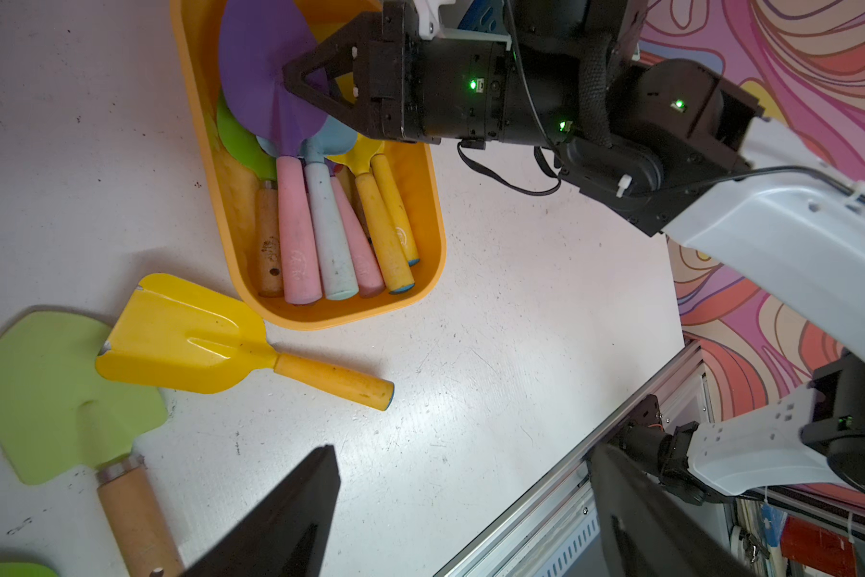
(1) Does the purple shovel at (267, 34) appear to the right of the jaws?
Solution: no
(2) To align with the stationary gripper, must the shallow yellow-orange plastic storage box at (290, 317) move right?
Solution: yes
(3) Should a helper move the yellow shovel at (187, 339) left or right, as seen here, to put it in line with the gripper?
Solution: right
